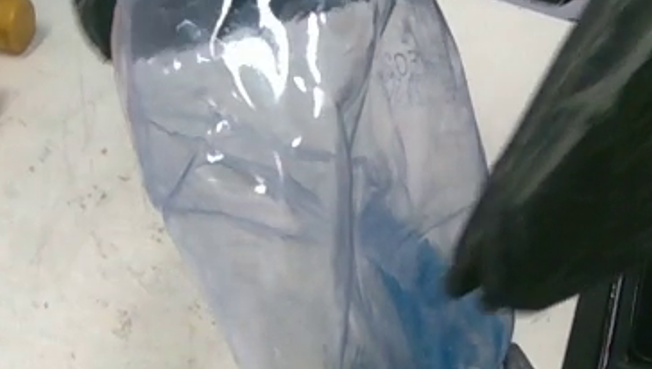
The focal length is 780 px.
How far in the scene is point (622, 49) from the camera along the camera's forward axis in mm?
65

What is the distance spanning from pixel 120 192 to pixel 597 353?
32.8cm

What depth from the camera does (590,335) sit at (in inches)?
18.69

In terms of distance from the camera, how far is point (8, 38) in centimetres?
62.2

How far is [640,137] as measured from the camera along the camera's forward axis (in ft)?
0.221

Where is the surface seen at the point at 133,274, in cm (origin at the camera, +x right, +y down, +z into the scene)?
(-11.4, 5.6, 49.9)

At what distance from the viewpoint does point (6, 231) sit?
20.47 inches

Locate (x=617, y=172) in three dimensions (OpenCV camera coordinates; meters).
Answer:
(0.026, -0.001, 0.068)

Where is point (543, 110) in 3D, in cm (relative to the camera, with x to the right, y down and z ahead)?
(1.9, -0.7, 6.8)

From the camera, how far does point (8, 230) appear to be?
52.0 centimetres

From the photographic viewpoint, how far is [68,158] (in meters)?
0.563

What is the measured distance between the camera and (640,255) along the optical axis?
2.94 inches

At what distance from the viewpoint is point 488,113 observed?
2.014ft
